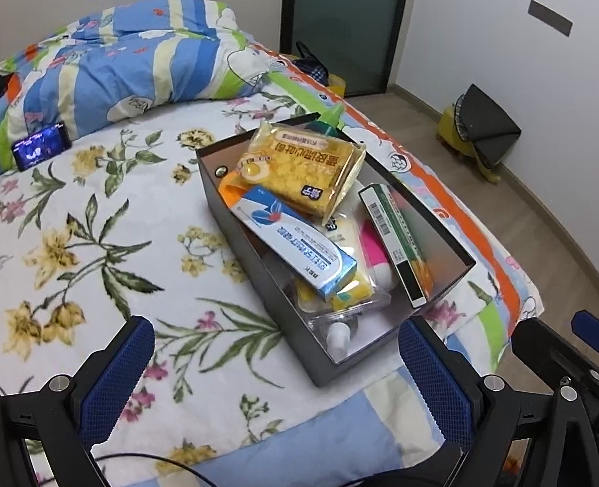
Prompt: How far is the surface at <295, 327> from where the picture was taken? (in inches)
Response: 11.4 in.

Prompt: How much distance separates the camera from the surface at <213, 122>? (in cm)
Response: 60.3 cm.

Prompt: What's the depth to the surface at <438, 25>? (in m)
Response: 1.390 m.

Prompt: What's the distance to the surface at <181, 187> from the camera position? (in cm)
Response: 48.2 cm.

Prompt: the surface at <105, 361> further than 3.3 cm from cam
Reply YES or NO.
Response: YES.

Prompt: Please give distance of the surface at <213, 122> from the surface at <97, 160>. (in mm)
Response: 262 mm.

